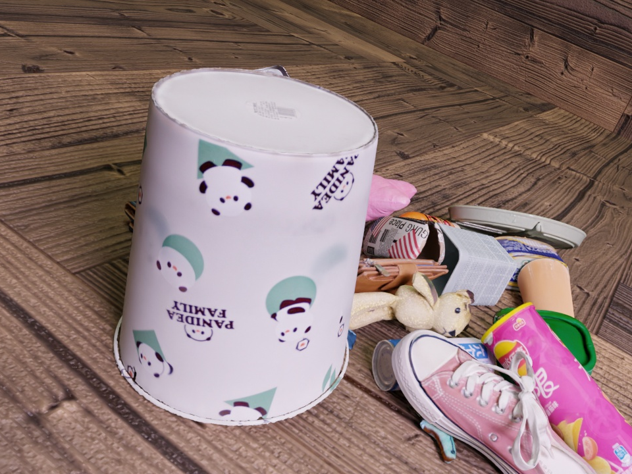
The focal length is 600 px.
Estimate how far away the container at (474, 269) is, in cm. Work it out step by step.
Edges: (442, 263), (516, 263)
Real size ≈ 10.5 cm
Size in the image = 516 - 442 = 74 px
Distance from the camera = focal length × real size / size in the image = 600 × 10.5 / 74 = 85.1 cm
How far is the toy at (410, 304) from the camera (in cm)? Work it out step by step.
Edges: (352, 301), (470, 310)
Real size ≈ 13.8 cm
Size in the image = √((470 - 352)² + (310 - 301)²) = 118 px
Distance from the camera = focal length × real size / size in the image = 600 × 13.8 / 118 = 70.2 cm
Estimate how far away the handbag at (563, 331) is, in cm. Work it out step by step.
Edges: (496, 312), (595, 364)
Real size ≈ 14.0 cm
Size in the image = √((595 - 496)² + (364 - 312)²) = 112 px
Distance from the camera = focal length × real size / size in the image = 600 × 14.0 / 112 = 75.0 cm
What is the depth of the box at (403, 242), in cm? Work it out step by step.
Edges: (363, 237), (444, 244)
Real size ≈ 11.1 cm
Size in the image = √((444 - 363)² + (244 - 237)²) = 81 px
Distance from the camera = focal length × real size / size in the image = 600 × 11.1 / 81 = 82.2 cm
